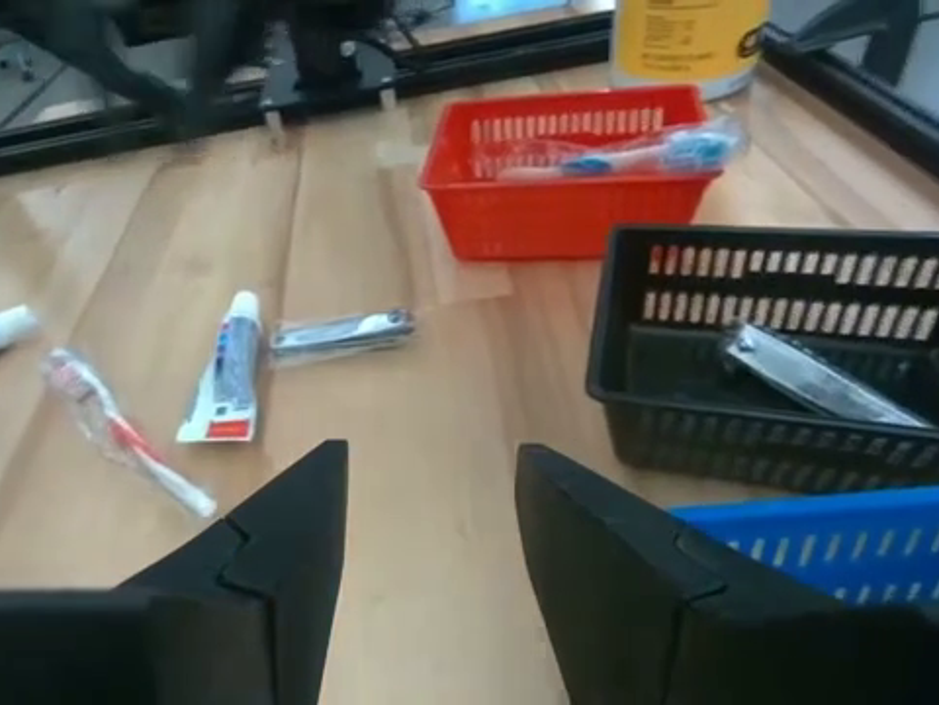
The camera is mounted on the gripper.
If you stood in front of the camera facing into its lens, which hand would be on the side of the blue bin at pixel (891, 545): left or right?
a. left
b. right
a
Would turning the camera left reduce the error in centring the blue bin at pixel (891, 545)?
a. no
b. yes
a
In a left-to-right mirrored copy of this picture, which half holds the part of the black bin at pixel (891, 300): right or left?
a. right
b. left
b
